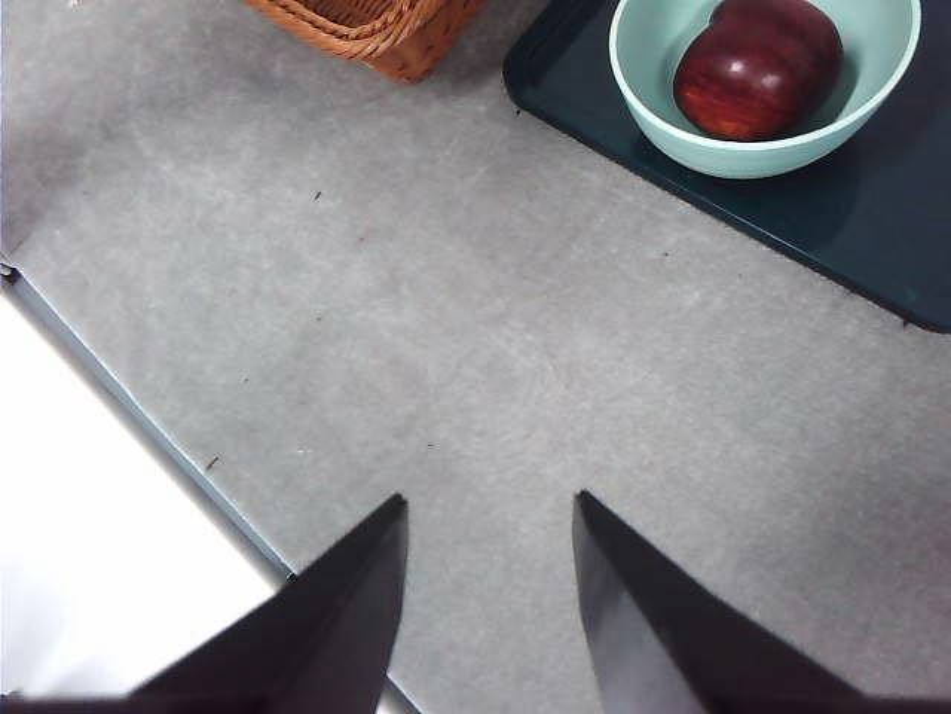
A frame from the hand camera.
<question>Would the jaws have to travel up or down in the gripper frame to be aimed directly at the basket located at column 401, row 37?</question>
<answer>up</answer>
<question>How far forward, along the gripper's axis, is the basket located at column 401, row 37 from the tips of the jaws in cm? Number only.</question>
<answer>25.7</answer>
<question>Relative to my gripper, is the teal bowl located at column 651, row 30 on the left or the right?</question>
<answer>right</answer>
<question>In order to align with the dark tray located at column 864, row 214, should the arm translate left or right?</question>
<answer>right</answer>
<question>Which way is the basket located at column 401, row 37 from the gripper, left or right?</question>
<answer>left</answer>
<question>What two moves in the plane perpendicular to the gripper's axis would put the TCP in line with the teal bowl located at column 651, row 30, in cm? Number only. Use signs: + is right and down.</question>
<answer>(7.7, -10.0)</answer>
